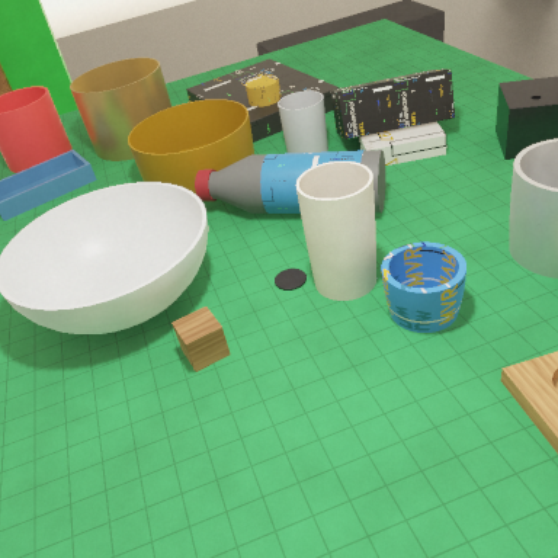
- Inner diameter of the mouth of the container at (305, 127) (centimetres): 4.4
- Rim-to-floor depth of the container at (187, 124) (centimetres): 5.1
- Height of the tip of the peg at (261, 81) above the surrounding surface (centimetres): 2.3
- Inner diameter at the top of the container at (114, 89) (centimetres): 10.6
